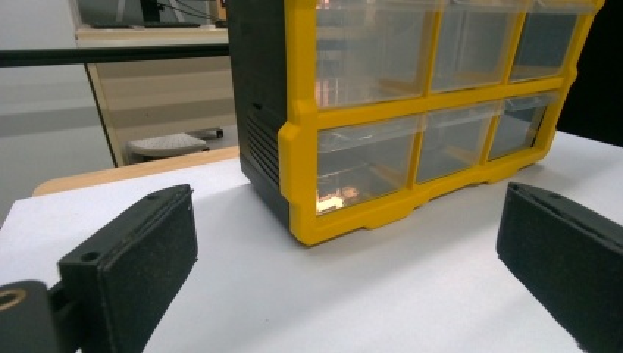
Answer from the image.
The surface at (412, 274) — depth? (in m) 0.258 meters
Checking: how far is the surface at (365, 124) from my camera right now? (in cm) 26.0 centimeters
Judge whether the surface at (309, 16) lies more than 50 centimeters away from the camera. no
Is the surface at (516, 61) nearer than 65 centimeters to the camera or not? yes
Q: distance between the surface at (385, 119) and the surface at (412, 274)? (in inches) 5.1 inches
